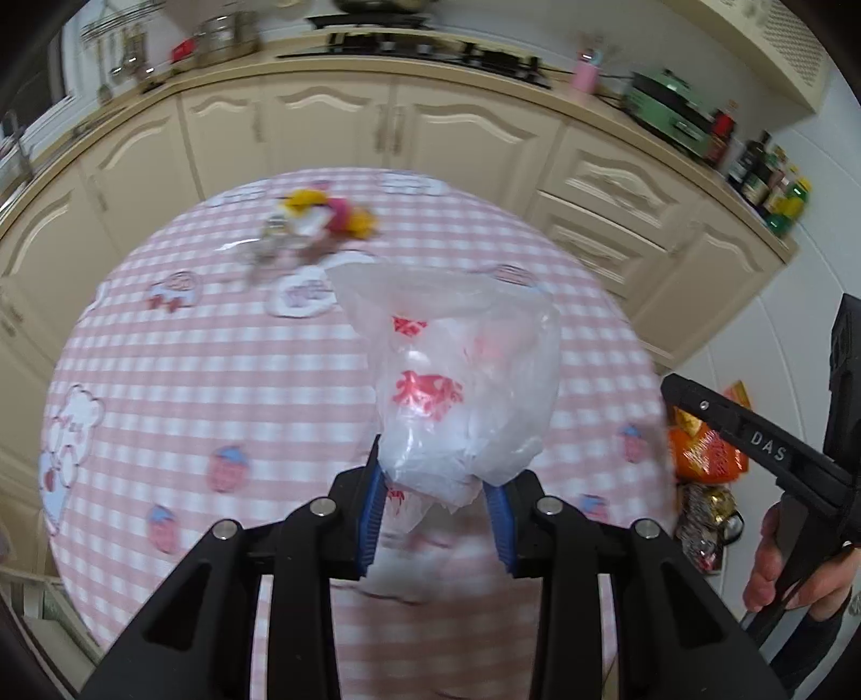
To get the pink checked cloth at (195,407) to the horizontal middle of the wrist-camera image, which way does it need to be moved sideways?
right
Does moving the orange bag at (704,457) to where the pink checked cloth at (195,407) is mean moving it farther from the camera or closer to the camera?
closer
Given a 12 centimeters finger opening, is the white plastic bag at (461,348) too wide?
nope
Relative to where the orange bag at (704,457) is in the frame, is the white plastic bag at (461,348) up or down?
up
